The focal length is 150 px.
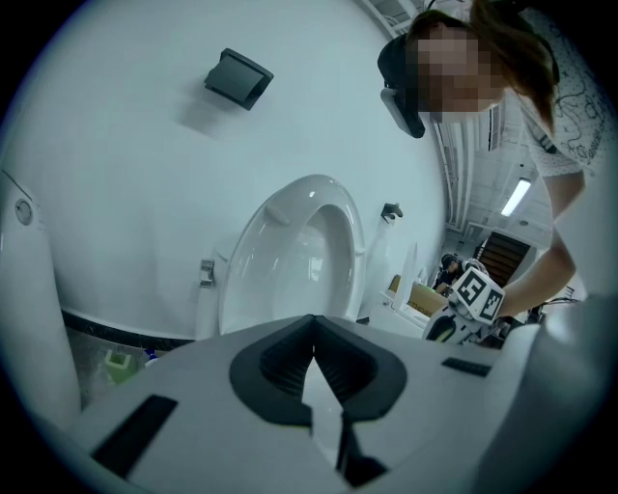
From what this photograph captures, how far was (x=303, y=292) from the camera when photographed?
0.33 meters

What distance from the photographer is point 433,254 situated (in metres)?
2.82

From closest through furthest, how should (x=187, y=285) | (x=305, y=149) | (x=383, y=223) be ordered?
(x=187, y=285), (x=305, y=149), (x=383, y=223)

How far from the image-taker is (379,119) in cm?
66.6

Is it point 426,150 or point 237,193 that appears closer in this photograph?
point 237,193

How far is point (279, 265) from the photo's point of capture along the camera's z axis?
0.22 metres

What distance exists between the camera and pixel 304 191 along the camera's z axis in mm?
249

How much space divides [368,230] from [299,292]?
2.439ft

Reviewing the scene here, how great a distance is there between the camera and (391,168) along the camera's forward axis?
0.87 meters

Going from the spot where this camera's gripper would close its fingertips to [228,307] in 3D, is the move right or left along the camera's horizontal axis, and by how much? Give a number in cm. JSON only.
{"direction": "left", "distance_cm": 11.9}

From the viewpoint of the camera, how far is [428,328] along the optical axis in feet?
0.81

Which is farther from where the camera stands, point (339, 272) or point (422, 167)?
point (422, 167)

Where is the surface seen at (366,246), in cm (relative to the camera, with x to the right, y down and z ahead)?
(38.9, -0.2, 95.6)

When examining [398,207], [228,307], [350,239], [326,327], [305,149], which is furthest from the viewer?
[398,207]

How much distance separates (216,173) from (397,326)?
130.2 cm

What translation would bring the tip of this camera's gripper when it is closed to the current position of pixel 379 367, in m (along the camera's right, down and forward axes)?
(0.020, -0.005, -0.065)

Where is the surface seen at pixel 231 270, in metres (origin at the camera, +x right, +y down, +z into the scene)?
(-0.109, 0.033, 0.188)

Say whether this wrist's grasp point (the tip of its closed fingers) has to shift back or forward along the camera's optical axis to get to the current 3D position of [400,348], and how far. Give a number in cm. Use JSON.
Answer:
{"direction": "back", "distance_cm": 5.6}

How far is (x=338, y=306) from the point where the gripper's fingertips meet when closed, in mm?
285

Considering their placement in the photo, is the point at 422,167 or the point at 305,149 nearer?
the point at 305,149

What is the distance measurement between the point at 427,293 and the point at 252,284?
169.2 cm

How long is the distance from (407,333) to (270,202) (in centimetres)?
117.1

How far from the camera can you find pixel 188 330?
440mm

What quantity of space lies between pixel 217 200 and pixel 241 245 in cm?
31.0

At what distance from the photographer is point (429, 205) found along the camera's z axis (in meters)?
1.64

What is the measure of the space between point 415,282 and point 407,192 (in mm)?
1054

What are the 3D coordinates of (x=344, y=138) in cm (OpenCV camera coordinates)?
(16.3, -50.9, 58.1)
